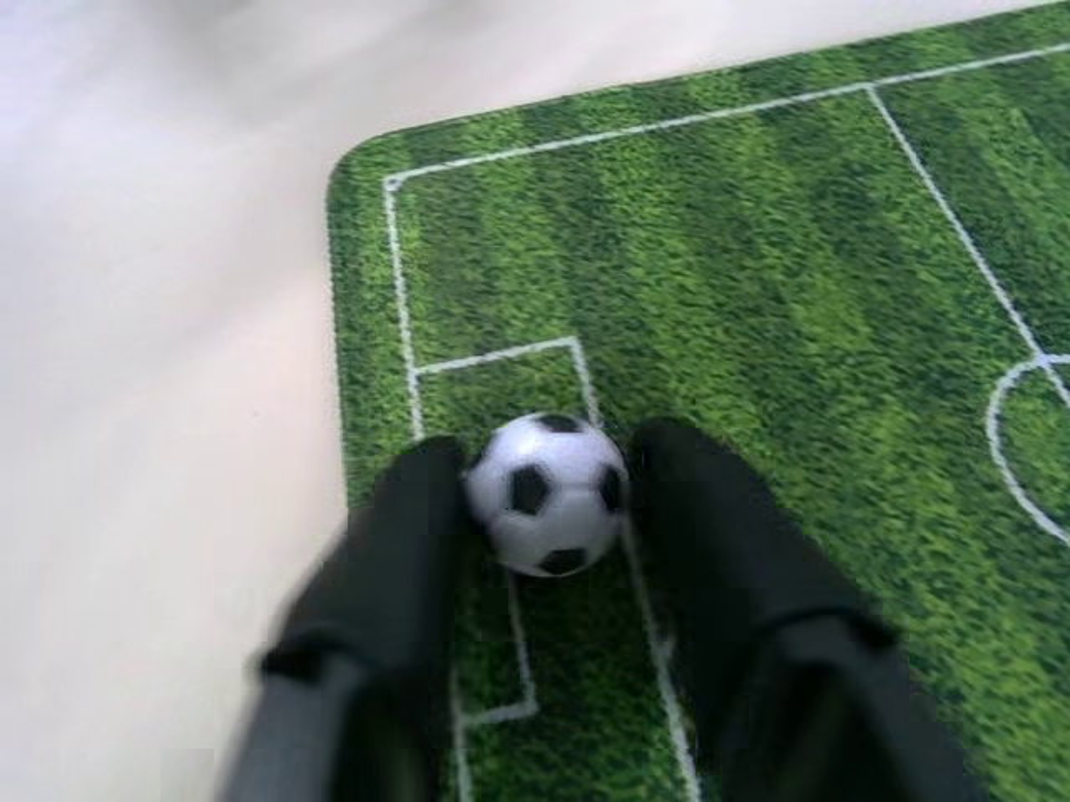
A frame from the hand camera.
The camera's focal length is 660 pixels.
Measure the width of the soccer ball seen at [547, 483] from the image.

It's about 2.0 cm across.

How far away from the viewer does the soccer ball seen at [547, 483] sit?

Looks like 8.2 cm.

